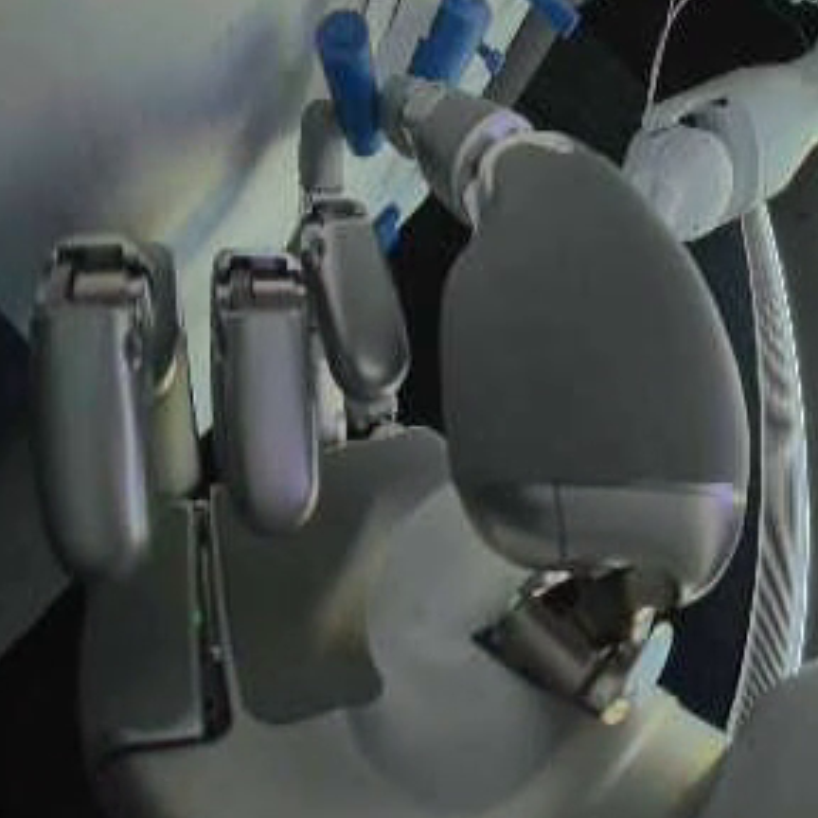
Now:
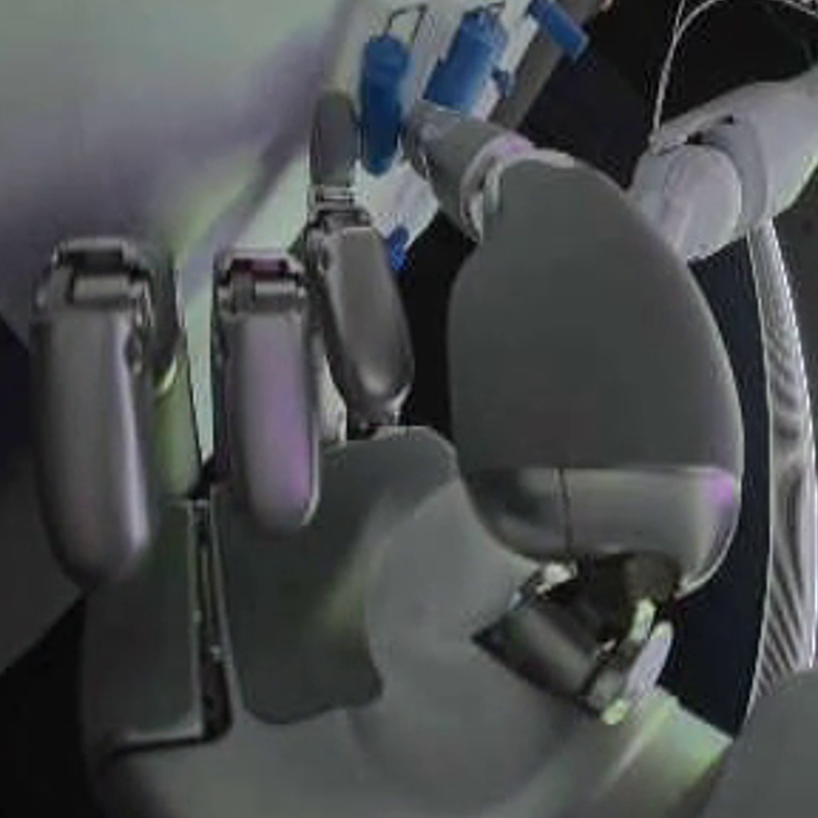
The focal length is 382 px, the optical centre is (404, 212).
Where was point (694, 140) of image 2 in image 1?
[687, 121]
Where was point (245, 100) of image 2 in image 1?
[225, 80]
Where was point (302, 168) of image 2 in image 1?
[288, 150]
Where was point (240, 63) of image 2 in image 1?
[218, 44]
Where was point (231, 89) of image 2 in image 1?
[210, 69]
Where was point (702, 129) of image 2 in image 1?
[695, 110]
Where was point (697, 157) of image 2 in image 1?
[690, 138]
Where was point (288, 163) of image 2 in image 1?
[271, 141]
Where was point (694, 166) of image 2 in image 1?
[687, 147]
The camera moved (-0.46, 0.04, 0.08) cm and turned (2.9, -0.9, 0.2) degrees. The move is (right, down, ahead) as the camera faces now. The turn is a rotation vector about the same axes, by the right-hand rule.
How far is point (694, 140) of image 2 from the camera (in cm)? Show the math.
Same point in image 1: (687, 121)
Lens distortion: too large to triangulate
Depth ≈ 30.9 cm
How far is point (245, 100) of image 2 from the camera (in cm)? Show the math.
Same point in image 1: (225, 80)
Lens distortion: too large to triangulate
Depth ≈ 9.7 cm
